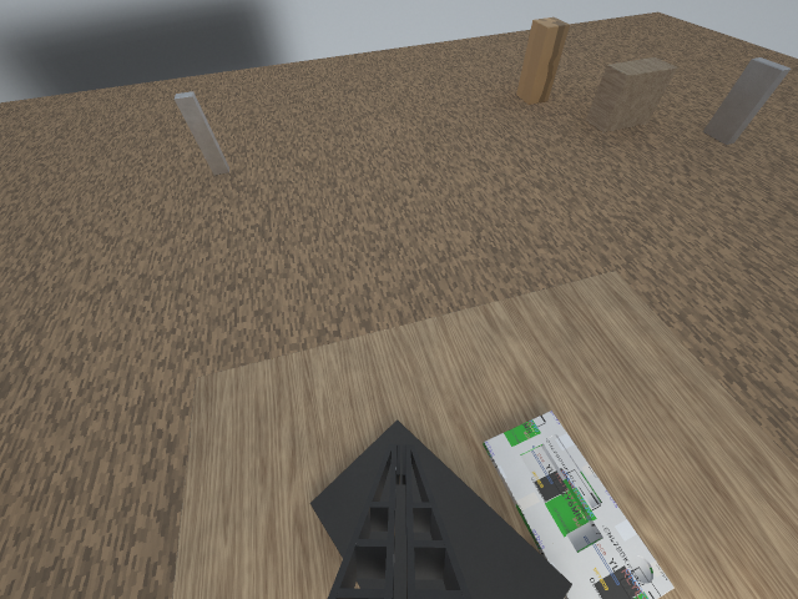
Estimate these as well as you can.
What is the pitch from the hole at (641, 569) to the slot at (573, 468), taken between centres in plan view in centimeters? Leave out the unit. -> 11
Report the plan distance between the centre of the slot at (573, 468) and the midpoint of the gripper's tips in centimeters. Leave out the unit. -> 21
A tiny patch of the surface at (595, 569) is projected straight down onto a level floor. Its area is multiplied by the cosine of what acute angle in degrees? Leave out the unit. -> 0
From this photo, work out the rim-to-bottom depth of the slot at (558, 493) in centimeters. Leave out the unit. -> 1
